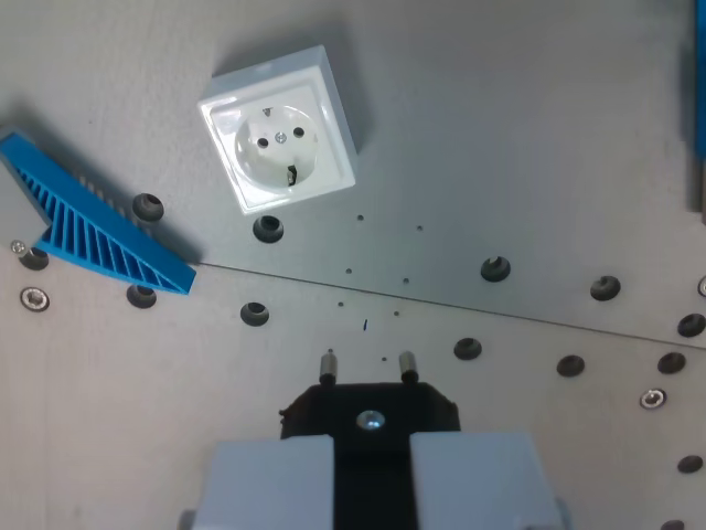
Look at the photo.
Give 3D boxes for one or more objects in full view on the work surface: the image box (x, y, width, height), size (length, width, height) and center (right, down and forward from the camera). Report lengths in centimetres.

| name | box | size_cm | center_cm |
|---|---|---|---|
| white power socket | [199, 46, 157, 168] | [6.1, 6.1, 5.0] | [-3.4, -7.1, 34.1] |

